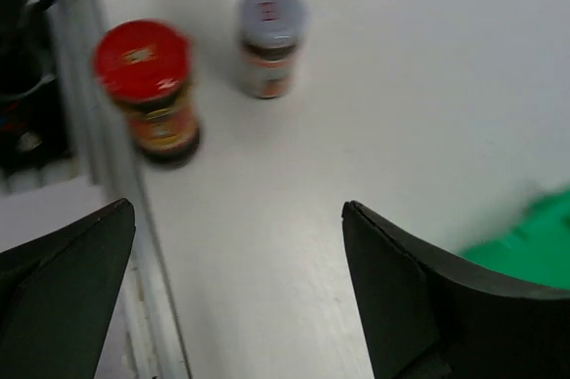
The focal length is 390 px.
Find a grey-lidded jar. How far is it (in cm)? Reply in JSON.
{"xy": [272, 14], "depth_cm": 33.1}
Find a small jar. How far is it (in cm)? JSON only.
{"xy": [141, 56], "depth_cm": 26.0}
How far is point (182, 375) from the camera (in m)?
0.308
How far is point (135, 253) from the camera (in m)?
0.344
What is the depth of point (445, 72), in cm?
43.0
